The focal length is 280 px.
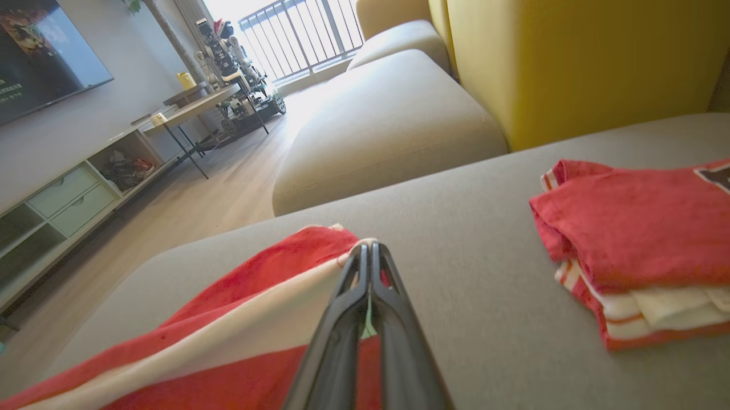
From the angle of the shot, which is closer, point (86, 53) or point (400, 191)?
point (400, 191)

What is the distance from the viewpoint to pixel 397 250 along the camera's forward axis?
314 millimetres

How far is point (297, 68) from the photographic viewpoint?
3831 millimetres

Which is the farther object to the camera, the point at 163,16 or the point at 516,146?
the point at 163,16

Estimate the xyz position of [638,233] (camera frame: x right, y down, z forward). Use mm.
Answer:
(201, 4, 201)

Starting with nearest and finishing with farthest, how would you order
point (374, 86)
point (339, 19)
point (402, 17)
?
point (374, 86) < point (402, 17) < point (339, 19)

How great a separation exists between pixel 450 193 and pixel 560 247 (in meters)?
0.157

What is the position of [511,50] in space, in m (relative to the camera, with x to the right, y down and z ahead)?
(0.260, -0.316, 0.490)

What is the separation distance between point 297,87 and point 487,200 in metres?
4.044

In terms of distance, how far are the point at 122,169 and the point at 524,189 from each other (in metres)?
2.932

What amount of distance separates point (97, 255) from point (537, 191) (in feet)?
8.046

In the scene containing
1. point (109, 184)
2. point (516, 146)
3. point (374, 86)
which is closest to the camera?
point (516, 146)

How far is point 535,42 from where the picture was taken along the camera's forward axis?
1.452 feet

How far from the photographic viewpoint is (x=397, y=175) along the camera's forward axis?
0.628 meters

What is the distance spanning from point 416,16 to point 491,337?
2.852 m

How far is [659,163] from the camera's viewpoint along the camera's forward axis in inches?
11.69

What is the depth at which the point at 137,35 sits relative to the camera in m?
2.696

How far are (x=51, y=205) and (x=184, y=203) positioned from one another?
738mm

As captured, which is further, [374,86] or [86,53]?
[86,53]

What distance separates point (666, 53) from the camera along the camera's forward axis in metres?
0.397

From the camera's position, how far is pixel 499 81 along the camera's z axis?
578 millimetres

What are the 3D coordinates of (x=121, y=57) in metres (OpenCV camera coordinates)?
(-2.291, -1.609, 2.514)

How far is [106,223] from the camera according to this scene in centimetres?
219.3
